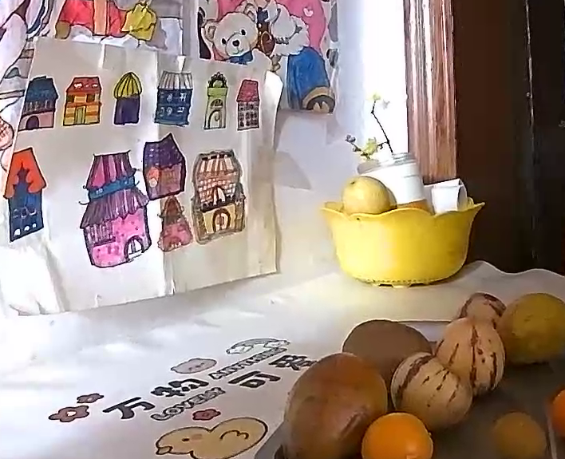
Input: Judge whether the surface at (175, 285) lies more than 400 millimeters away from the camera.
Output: yes
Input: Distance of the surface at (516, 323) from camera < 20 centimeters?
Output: no
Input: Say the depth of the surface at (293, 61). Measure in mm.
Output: 771 millimeters.
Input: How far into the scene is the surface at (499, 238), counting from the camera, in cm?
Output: 93.6 centimeters from the camera.
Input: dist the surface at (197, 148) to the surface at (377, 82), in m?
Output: 0.336 meters
